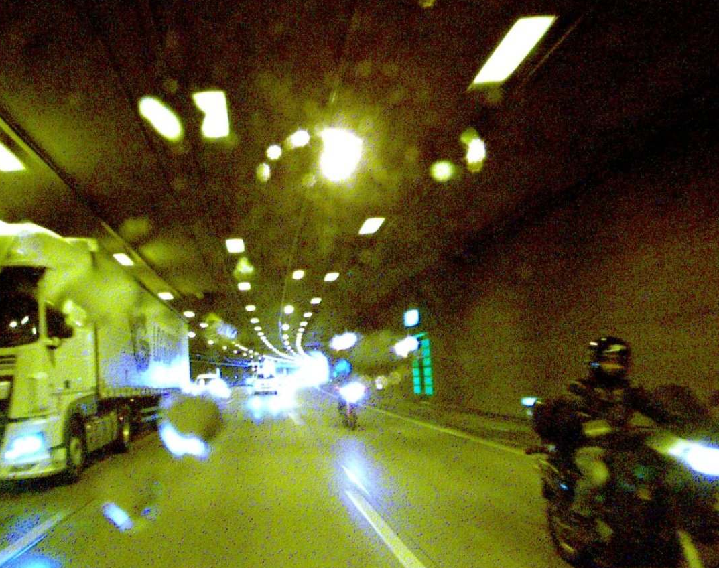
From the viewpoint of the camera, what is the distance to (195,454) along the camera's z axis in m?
12.3

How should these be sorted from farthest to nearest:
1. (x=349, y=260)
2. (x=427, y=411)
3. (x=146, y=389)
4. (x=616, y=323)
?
(x=427, y=411)
(x=349, y=260)
(x=146, y=389)
(x=616, y=323)

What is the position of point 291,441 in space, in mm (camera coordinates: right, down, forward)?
(-1733, 3824, 14534)

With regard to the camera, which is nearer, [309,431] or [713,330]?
[713,330]

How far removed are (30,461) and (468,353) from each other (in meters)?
14.3

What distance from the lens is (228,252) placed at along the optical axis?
15668mm

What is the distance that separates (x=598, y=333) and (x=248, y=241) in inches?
322

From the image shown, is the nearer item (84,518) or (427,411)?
(84,518)

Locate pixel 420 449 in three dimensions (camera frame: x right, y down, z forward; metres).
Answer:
(1.18, 3.46, 12.82)

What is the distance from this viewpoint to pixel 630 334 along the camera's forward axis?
11316 mm

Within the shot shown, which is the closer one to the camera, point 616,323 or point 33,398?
point 33,398

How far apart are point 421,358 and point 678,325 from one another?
15.5 metres

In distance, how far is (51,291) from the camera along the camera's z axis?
803cm

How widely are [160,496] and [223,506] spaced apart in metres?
1.21

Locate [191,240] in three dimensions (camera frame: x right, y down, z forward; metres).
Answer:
(-4.22, -1.07, 14.86)

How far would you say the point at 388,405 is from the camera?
26.7 m

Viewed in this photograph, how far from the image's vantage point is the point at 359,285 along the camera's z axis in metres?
26.1

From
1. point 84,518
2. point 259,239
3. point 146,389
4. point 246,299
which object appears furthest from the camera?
point 246,299

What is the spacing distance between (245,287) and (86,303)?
45.9 ft

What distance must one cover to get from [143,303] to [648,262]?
1040 centimetres

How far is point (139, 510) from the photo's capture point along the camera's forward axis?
7029 millimetres

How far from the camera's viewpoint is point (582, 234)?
1284cm

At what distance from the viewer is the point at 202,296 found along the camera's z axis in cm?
2415
